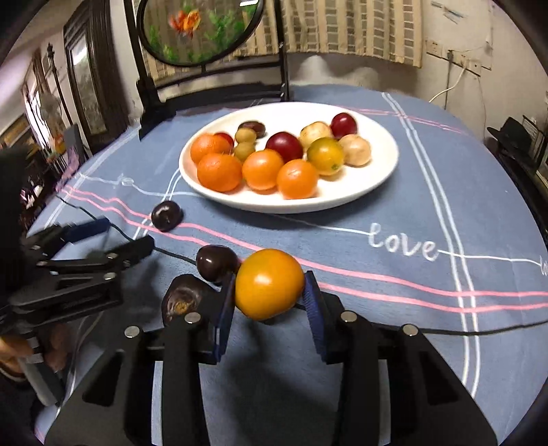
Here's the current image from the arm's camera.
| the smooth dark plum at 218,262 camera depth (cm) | 13.6 |
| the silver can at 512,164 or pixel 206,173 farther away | not in frame |
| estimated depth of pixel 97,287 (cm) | 8.2 |
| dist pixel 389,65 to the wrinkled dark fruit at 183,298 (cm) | 109.9 |
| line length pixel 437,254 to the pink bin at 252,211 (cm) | not in view |
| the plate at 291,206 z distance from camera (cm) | 14.6 |
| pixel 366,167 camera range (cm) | 21.0 |
